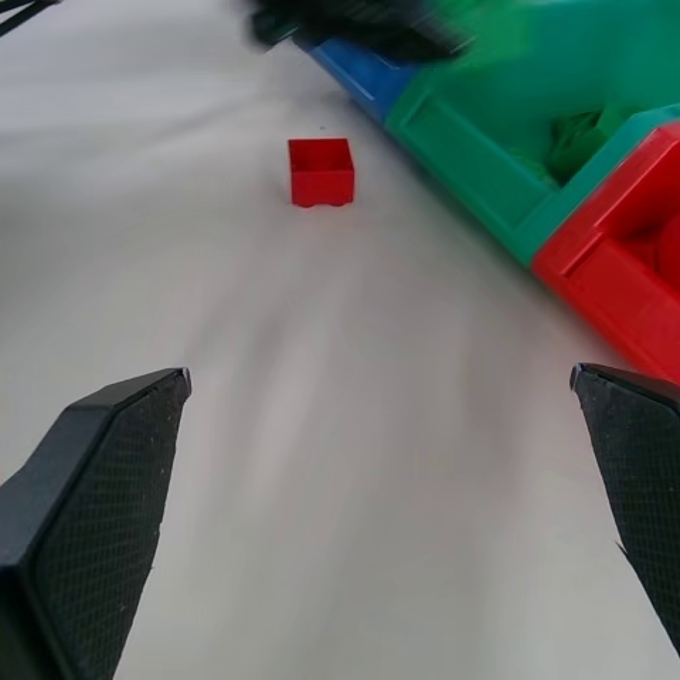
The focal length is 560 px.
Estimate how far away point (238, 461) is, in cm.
20.0
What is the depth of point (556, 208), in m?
0.22
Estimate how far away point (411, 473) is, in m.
0.20
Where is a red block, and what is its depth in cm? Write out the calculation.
Position in the image: (323, 176)
Edges: (321, 139), (321, 204)
Size in the image = 204 - 139 = 65 px
Physical size ≈ 3.3 cm
Distance from the camera = focal length × physical size / size in the image = 560 × 3.3 / 65 = 28.4 cm
